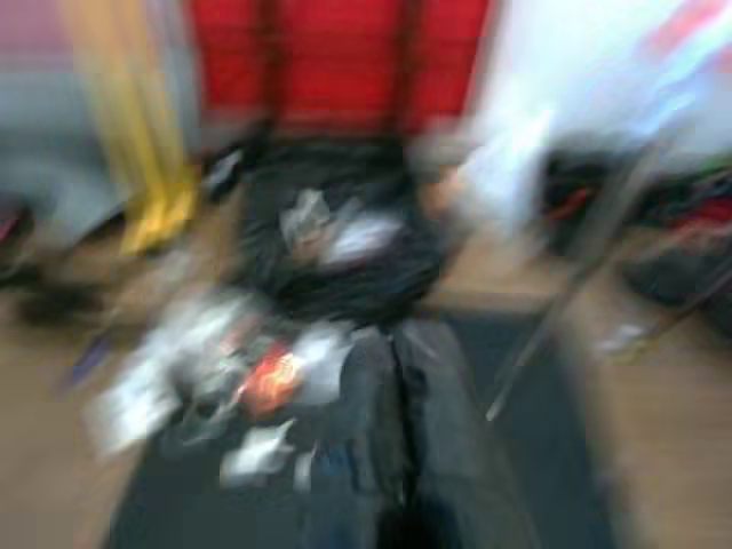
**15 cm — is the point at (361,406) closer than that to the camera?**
Yes.

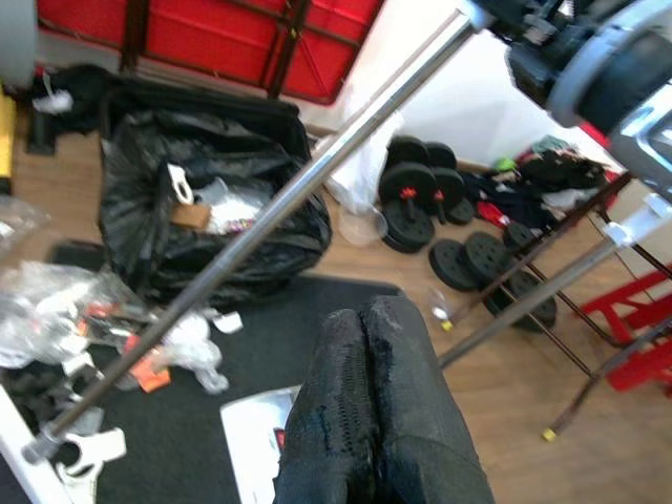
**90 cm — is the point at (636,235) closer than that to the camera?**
Yes.

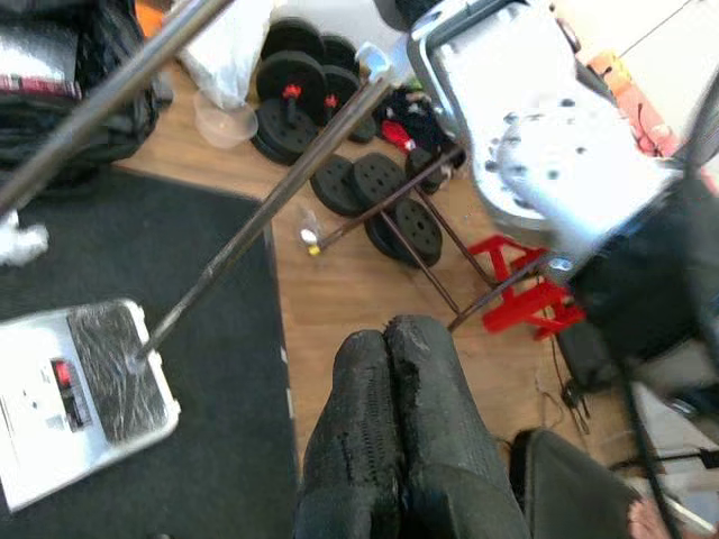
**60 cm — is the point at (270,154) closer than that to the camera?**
No.

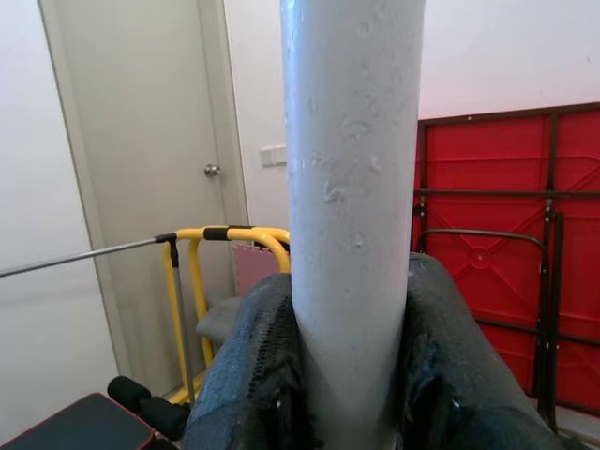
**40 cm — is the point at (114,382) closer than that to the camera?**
No.

